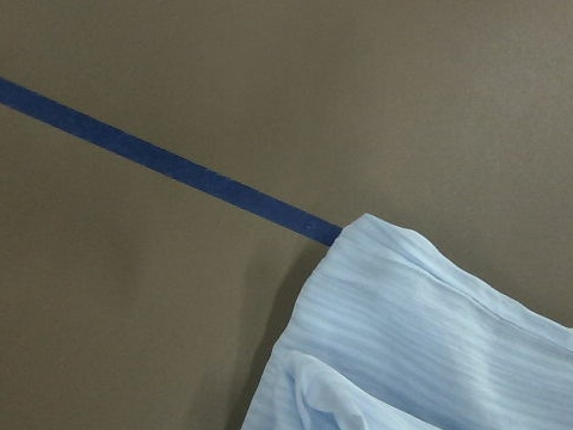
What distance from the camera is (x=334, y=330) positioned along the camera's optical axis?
23.4 centimetres

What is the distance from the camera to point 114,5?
0.792ft

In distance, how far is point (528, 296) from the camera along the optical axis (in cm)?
25.3

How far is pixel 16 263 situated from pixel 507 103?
228 mm

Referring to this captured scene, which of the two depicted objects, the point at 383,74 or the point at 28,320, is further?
the point at 383,74

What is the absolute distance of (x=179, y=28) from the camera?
244mm

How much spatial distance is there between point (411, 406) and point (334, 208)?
3.62 inches

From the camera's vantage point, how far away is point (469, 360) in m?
0.244

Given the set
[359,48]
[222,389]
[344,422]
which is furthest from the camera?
[359,48]

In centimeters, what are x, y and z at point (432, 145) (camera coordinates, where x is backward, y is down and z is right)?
(-25.4, -3.3, 6.8)

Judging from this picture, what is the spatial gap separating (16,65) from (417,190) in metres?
0.180

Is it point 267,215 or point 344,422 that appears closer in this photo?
point 344,422

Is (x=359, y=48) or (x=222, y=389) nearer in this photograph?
(x=222, y=389)

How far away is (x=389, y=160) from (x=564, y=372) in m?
0.126

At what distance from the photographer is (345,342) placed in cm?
23.6

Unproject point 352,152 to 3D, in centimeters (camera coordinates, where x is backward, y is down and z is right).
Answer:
(-24.9, -2.8, 3.0)

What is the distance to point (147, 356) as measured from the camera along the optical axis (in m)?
0.231

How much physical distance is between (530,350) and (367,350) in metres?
0.078

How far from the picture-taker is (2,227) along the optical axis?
0.747 ft

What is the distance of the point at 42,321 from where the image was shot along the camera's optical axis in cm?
22.7

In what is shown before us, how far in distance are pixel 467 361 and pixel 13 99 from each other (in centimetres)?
22.2

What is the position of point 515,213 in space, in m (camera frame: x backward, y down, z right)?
(-0.256, -0.001, 0.108)

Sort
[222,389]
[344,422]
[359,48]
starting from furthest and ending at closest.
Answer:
[359,48] → [222,389] → [344,422]
